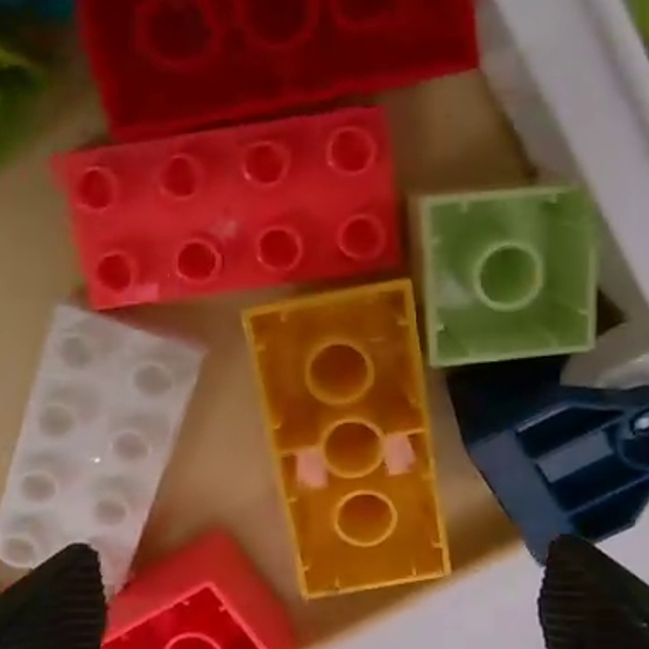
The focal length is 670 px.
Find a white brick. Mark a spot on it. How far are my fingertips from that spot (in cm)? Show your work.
Where the fingertips would meet: at (324, 577), depth ≈ 9.5 cm
White brick: at (93, 440), depth ≈ 14.4 cm
Ahead = object depth − fingertip depth = 14.4 − 9.5 = 4.9 cm
Right of the fingertips ≈ -5.0 cm
Down from the fingertips ≈ -1.2 cm
Total distance = √(ahead² + right² + down²) = √(4.9² + (-5.0)² + (-1.2)²) = 7.1 cm
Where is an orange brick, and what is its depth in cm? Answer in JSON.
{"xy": [353, 447], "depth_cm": 13.6}
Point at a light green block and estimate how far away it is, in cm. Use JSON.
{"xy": [507, 278], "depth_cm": 12.7}
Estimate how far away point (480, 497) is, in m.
0.16
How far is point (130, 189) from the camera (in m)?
0.13
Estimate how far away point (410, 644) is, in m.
0.18
